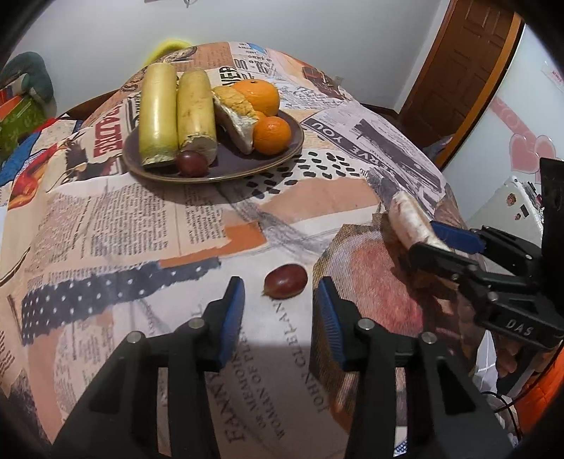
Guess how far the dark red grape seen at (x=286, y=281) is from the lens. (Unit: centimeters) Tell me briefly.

The z-distance from the camera to the dark red grape seen at (x=286, y=281) is 12.5 centimeters.

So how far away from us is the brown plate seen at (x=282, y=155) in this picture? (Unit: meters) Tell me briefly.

The brown plate seen at (x=282, y=155) has a depth from the camera of 0.183 meters.

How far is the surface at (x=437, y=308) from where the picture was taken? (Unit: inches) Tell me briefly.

Relative to the camera, the surface at (x=437, y=308) sits at a depth of 5.3 inches.

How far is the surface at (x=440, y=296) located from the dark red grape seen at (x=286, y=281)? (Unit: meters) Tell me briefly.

Straight-line distance, the surface at (x=440, y=296) to the dark red grape seen at (x=286, y=281): 0.135 meters.

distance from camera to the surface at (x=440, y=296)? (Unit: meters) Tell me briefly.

Seen from the camera, the surface at (x=440, y=296) lies at a depth of 0.141 meters.

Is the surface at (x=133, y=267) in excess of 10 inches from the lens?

nope

